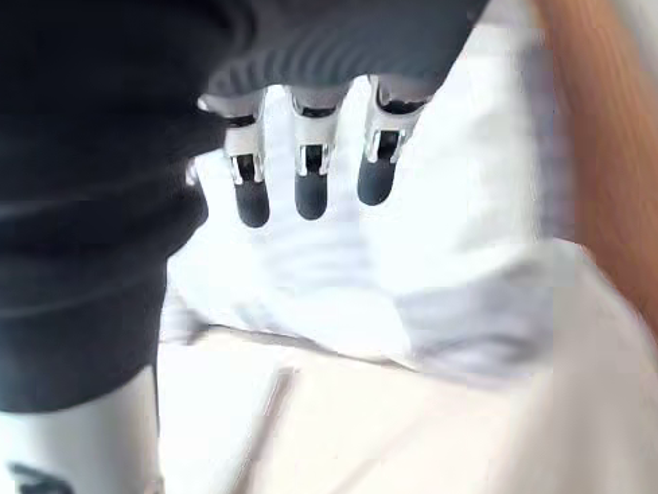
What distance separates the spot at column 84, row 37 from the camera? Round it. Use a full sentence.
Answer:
Along the camera's viewing axis, the spot at column 84, row 37 is 5 cm out.
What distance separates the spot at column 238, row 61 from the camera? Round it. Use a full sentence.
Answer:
Along the camera's viewing axis, the spot at column 238, row 61 is 8 cm out.
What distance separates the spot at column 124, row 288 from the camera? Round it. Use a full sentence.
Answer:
Along the camera's viewing axis, the spot at column 124, row 288 is 6 cm out.
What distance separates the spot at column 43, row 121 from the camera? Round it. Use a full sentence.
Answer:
Along the camera's viewing axis, the spot at column 43, row 121 is 5 cm out.
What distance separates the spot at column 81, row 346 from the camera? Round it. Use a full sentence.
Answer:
Along the camera's viewing axis, the spot at column 81, row 346 is 6 cm out.
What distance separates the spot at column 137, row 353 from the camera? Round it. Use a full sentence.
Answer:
Along the camera's viewing axis, the spot at column 137, row 353 is 7 cm out.
